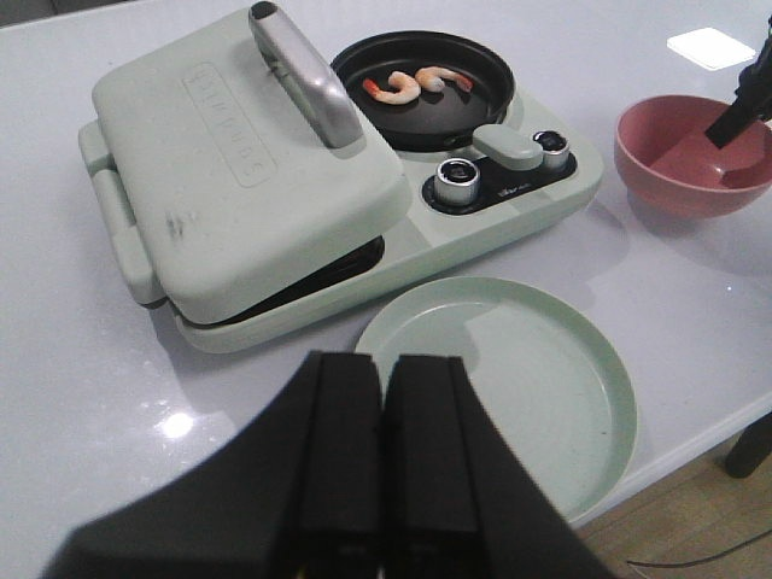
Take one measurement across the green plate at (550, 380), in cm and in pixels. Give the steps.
Physical size ≈ 17.8 cm
Edges: (406, 292), (629, 457)
Size in pixels = √((629 - 406)² + (457 - 292)²) = 277 px
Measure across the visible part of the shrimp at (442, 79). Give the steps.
Physical size ≈ 5.0 cm
Edges: (416, 79), (469, 79)
Size in pixels = 469 - 416 = 53 px
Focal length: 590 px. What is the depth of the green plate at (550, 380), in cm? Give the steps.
Depth = focal length · physical size / size in pixels = 590 · 17.8 / 277 = 37.9 cm
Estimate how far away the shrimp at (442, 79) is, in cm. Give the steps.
Depth = focal length · physical size / size in pixels = 590 · 5.0 / 53 = 55.7 cm
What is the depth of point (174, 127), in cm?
41.8
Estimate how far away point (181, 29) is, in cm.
72.9
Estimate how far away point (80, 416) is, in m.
0.393
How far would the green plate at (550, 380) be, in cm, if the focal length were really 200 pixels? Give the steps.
Depth = focal length · physical size / size in pixels = 200 · 17.8 / 277 = 12.9 cm
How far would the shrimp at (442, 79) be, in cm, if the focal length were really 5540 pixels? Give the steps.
Depth = focal length · physical size / size in pixels = 5540 · 5.0 / 53 = 522.6 cm
